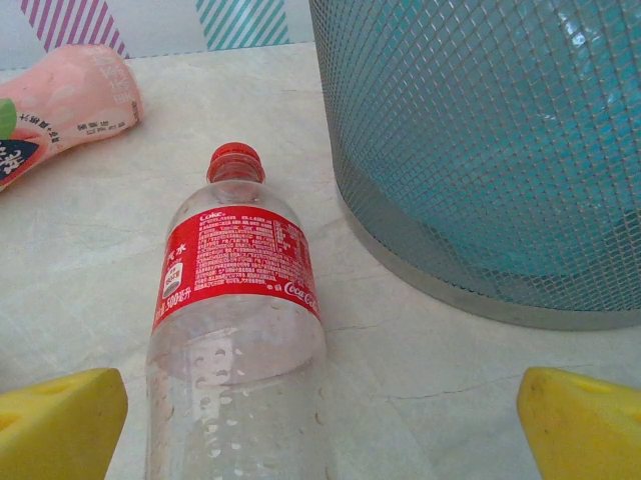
### How far away from the viewer does the surface at <329, 150> sit? Answer in millimetres. Digits only.
269

### Can you estimate how far the bin located at <481, 150> is from the pink bottle located at <60, 100>? Answer in millimetres. Digits only.
266

### Distance of the surface at <80, 76> from the lens? Answer in millimetres. Digits only.
264

### Of the pink bottle located at <60, 100> and the bin located at <481, 150>, which has the smaller depth?
bin

### Distance of the surface at <474, 214> relative to the surface at <222, 321>? Answer in millimetres. Digits only.
99

